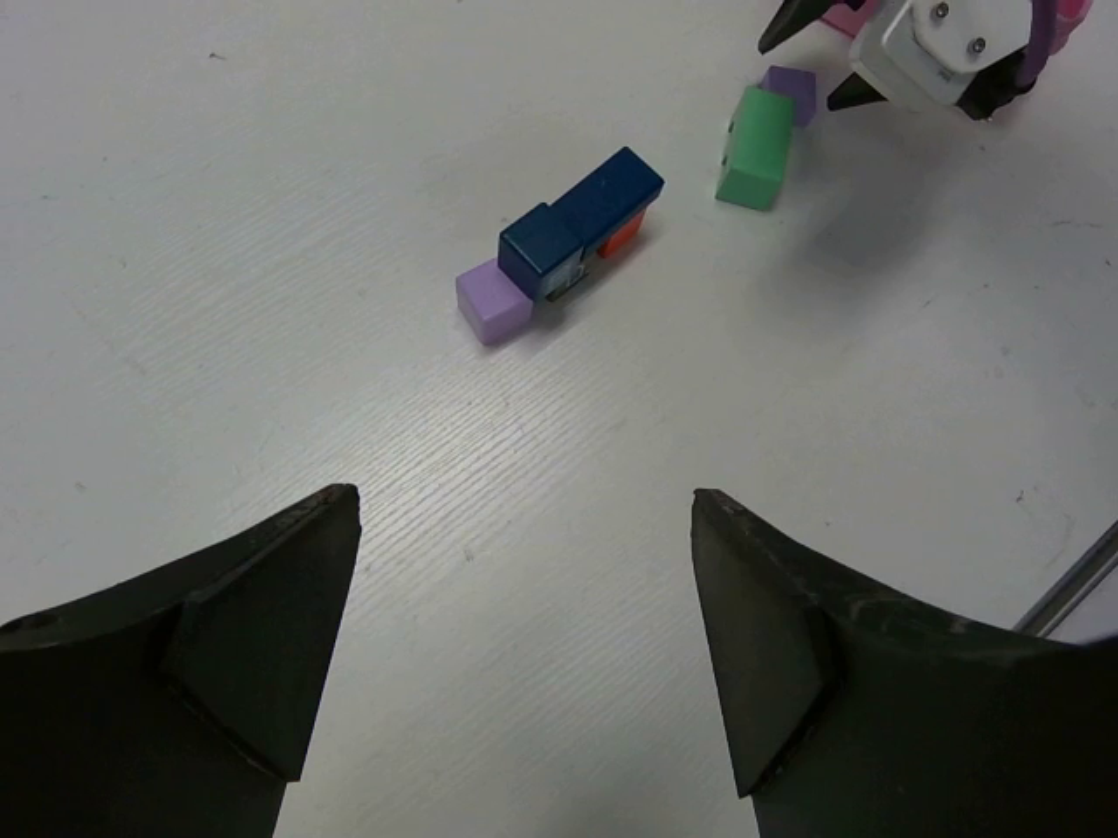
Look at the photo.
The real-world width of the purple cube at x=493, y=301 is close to 3.4 cm.
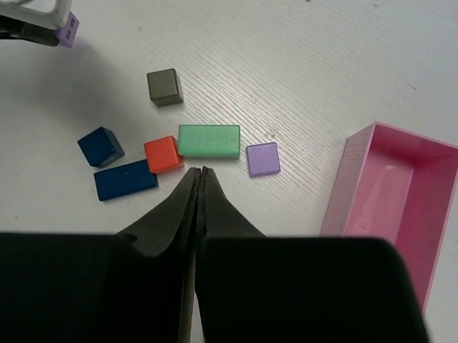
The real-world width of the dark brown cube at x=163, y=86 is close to 3.0 cm.
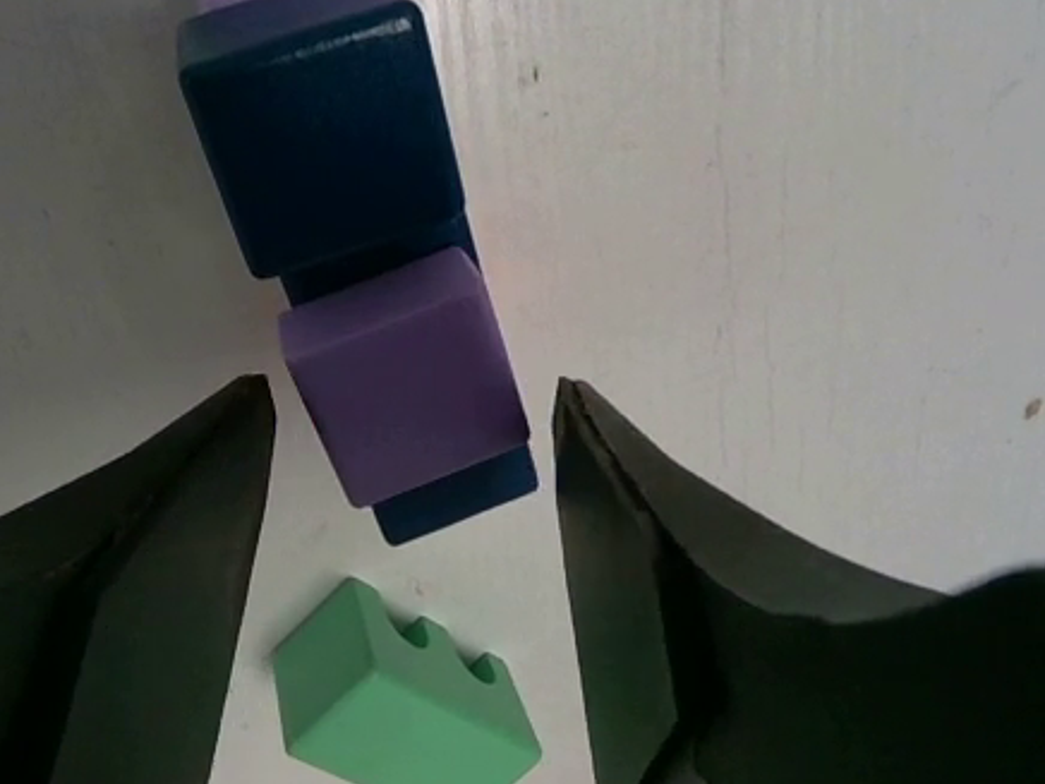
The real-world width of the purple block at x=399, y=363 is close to 2.9 cm.
